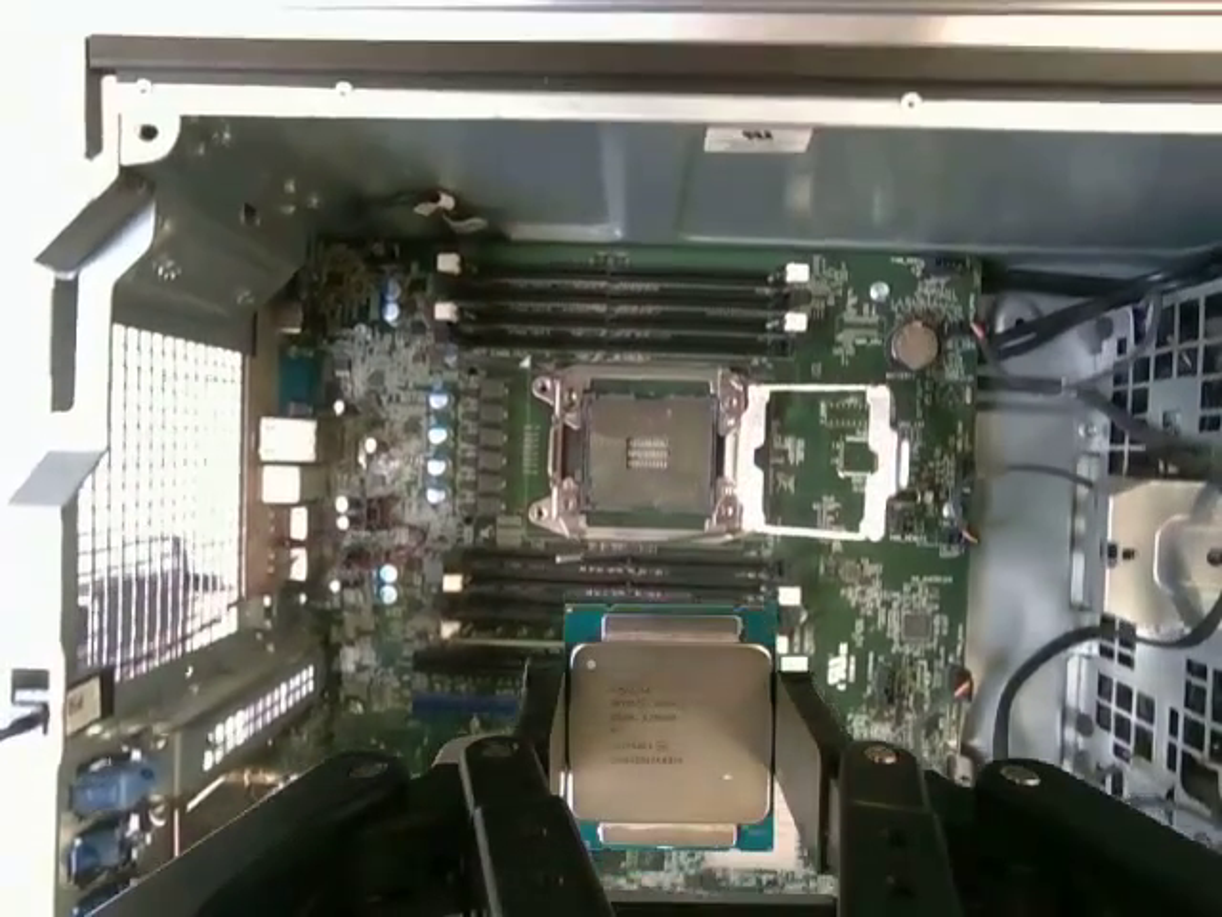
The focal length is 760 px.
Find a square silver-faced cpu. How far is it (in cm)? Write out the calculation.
Location: (638, 453)
Edge pixels: (548, 453), (726, 453)
Size in pixels = 726 - 548 = 178 px
Physical size ≈ 7.8 cm
Depth = focal length × physical size / size in pixels = 760 × 7.8 / 178 = 33.3 cm
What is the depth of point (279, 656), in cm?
31.3
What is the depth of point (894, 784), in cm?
10.2
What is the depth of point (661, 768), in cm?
16.0
